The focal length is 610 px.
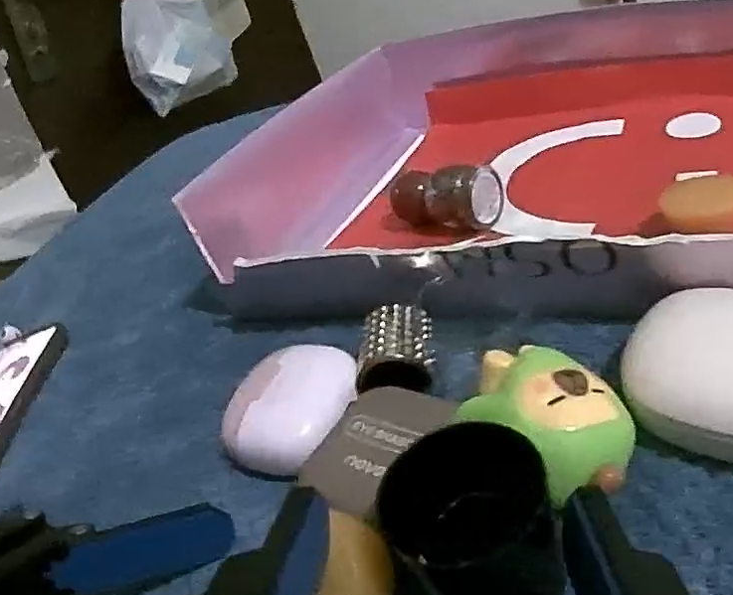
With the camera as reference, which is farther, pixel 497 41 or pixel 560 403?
pixel 497 41

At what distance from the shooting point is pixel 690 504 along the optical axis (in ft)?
0.443

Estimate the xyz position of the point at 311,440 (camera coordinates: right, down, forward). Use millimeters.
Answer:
(-18, 45, 189)

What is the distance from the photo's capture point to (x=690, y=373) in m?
0.142

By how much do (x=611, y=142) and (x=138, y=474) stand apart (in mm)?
293

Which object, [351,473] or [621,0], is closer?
[351,473]

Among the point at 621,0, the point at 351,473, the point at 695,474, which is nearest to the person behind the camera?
the point at 695,474

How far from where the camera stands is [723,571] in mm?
116

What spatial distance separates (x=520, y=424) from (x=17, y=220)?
82.1cm

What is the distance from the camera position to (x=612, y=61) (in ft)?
1.109

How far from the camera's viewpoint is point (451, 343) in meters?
0.221

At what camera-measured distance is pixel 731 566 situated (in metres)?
0.116

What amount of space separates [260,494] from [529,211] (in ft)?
0.592

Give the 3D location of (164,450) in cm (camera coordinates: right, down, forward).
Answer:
(-8.4, 6.1, 23.7)

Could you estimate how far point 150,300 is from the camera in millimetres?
362

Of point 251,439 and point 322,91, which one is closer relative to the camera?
point 251,439

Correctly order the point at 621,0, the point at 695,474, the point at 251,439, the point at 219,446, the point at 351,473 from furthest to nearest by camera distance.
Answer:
the point at 621,0
the point at 219,446
the point at 251,439
the point at 351,473
the point at 695,474

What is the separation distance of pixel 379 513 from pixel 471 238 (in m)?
0.181

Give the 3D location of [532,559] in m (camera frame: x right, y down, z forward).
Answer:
(0.032, 0.051, 0.108)

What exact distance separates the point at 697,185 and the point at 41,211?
2.721ft

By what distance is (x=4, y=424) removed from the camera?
0.300 metres

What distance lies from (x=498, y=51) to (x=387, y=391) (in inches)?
10.79

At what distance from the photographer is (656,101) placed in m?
0.330
